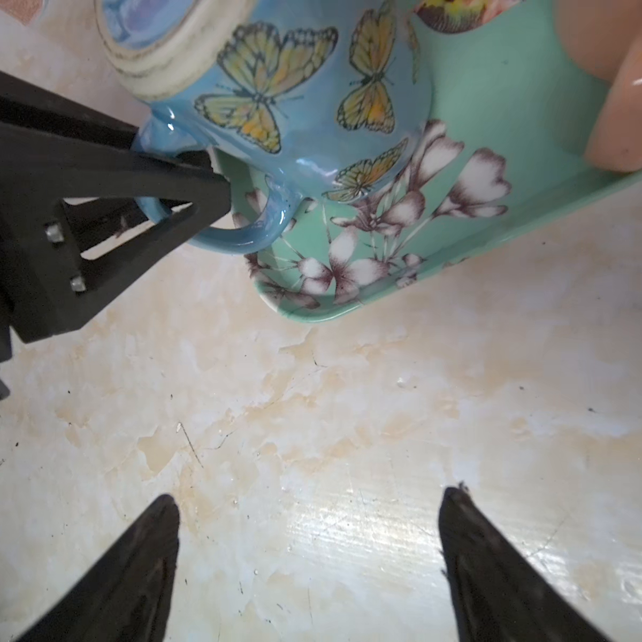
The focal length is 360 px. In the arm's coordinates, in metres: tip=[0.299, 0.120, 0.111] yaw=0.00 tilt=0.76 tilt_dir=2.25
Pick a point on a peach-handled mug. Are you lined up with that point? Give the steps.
Peach-handled mug: at (630, 111)
Going straight down, the gripper lands at: (405, 430)
Gap right in the image ≈ 0.082 m
Gap up in the image ≈ 0.101 m
Image right, in the arm's axes = (cos(yaw), sin(yaw)) = (cos(0.00), sin(0.00)) = (1.000, 0.000)
Image up, in the arm's axes = (-sin(yaw), cos(yaw)) = (0.000, 1.000)
Move = gap right × image right + gap up × image up = 0.082 × (1.000, 0.000) + 0.101 × (0.000, 1.000) = (0.082, 0.101) m
Target = tip + move = (0.299, 0.120) + (0.082, 0.101) = (0.381, 0.221) m
Length of the move = √(0.082² + 0.101²) = 0.130 m
Lined up (within 0.02 m)? 0.130 ≥ 0.02, so no
